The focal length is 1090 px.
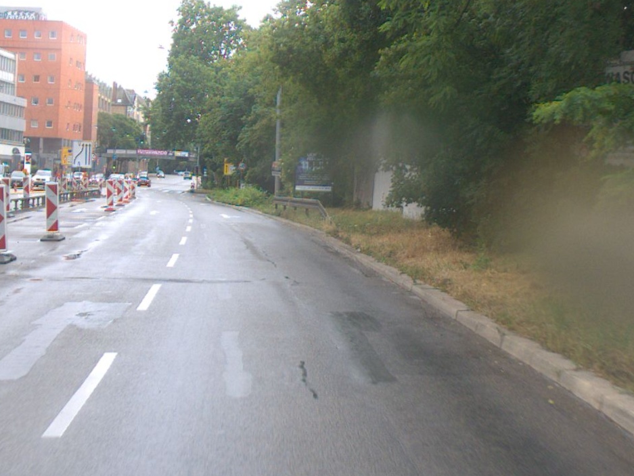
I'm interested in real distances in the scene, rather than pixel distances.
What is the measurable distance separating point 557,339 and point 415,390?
1.97 m

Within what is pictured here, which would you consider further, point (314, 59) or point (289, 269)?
point (314, 59)

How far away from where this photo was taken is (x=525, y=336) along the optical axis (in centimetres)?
1012

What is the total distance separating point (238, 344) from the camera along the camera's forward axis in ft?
32.5

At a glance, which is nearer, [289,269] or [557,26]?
[557,26]

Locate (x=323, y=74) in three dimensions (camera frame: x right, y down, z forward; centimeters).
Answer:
(15, -409, 2844)

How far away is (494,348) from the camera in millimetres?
10066

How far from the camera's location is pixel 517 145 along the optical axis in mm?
18846

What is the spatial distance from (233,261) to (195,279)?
344 cm

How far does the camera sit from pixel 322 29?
28.5 meters

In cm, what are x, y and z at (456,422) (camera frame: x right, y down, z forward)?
(87, 110, 696)

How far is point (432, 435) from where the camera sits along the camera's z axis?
6.88 metres

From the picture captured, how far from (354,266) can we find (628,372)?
1115 cm

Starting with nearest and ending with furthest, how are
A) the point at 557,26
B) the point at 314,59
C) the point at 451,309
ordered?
the point at 451,309
the point at 557,26
the point at 314,59

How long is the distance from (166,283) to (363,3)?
9.47 meters

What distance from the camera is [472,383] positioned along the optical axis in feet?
27.5

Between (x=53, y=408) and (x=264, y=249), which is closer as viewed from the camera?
(x=53, y=408)

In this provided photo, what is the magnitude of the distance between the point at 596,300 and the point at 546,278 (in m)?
2.76

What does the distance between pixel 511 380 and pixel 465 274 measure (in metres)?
6.73

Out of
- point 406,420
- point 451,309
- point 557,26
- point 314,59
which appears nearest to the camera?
point 406,420

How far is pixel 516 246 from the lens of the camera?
62.2 feet

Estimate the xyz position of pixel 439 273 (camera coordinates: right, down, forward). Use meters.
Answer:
(1.76, 0.49, 15.87)

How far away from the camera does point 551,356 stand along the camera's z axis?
906cm
